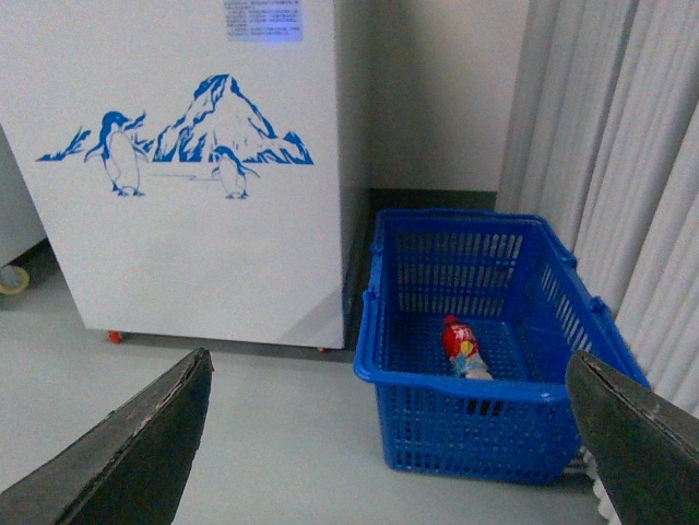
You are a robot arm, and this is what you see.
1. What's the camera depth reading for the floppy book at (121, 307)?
Floppy book not found
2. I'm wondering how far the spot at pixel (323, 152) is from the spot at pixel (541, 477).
573 mm
